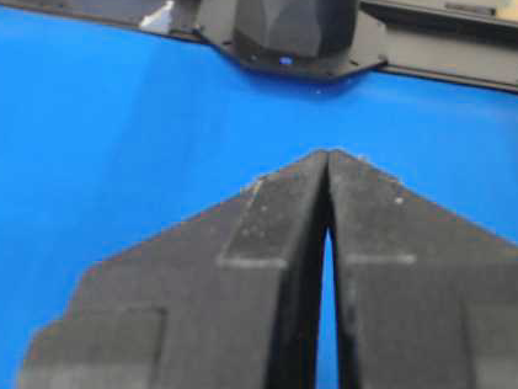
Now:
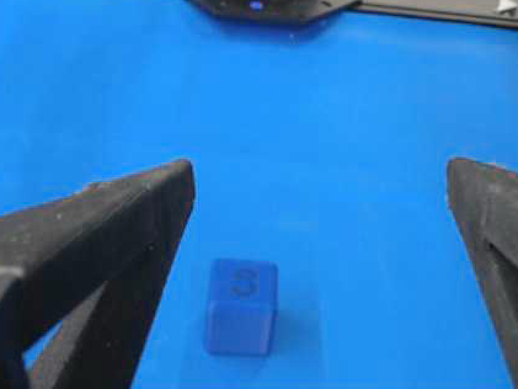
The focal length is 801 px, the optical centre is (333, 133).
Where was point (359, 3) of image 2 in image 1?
[386, 64]
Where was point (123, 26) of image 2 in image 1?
[156, 74]
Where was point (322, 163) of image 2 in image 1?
hidden
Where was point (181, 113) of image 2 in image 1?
[209, 161]
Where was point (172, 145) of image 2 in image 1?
[199, 191]
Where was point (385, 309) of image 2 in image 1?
hidden
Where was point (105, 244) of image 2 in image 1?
on the gripper
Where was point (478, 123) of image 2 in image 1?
[498, 187]
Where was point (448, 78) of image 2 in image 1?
[470, 141]
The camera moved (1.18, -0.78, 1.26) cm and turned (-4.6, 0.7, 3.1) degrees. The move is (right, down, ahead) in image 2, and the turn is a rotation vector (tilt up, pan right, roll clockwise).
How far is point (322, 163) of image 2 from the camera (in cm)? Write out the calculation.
In image 1: hidden, so can't triangulate
Depth by eye ≈ 59.4 cm
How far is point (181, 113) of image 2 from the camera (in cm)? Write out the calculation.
In image 1: (209, 161)
Lens distortion: small
Without the rotation = (209, 161) rotated by (4.6, -0.7, -3.1) degrees = (199, 104)
Parallax in x = 199 - 181 = 18 px
Pixels from centre = 199 - 333 = -134 px
Depth = (focal length · move right - pixels from centre · move ahead) / parallax = (801 · 1.18 - (-134) · 1.26) / 18 = (945.18 - (-168.84)) / 18 = 1114.02 / 18 = 61.9 cm
